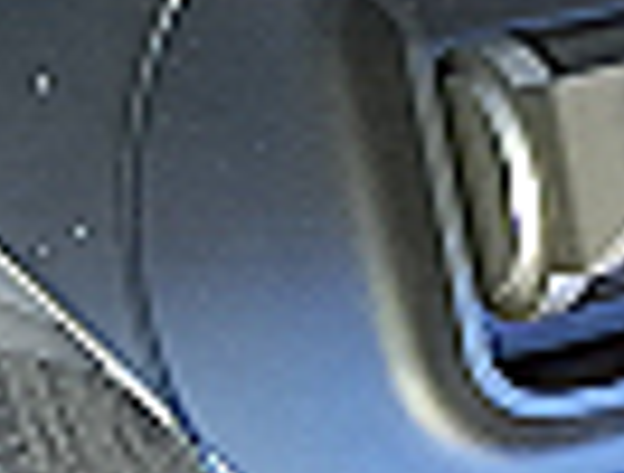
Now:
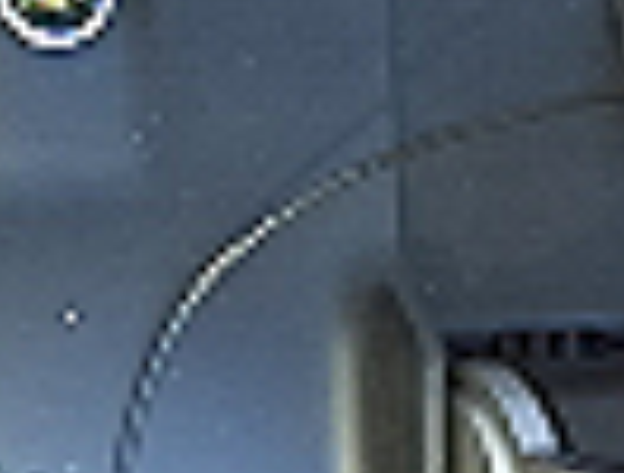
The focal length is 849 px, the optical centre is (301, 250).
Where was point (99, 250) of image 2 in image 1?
[55, 12]
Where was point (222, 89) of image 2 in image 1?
out of view
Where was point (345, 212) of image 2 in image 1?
out of view
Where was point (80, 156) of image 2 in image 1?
out of view
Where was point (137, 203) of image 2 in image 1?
out of view
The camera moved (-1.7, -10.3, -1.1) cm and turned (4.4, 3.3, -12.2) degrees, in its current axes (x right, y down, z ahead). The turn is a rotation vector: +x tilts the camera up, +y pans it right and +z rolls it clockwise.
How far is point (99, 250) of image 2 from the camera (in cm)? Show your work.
Match in image 1: (55, 12)
Lens distortion: small
With the camera's turn undone = (55, 12) rotated by (-4.4, -3.3, 12.2) degrees = (56, 26)
Shift in y = 26 - 250 = -224 px
Pixels from centre = 26 - 250 = -224 px
Depth = (focal length * move down - pixels from centre * move ahead) / shift = (849 * (-10.3) - (-224) * (-1.1)) / (-224) = (-8744.7 - 246.4) / (-224) = -8991.1 / (-224) = 40.1 cm
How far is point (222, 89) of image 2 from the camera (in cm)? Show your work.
Match in image 1: out of view, so can't triangulate
Depth ~ 42.7 cm
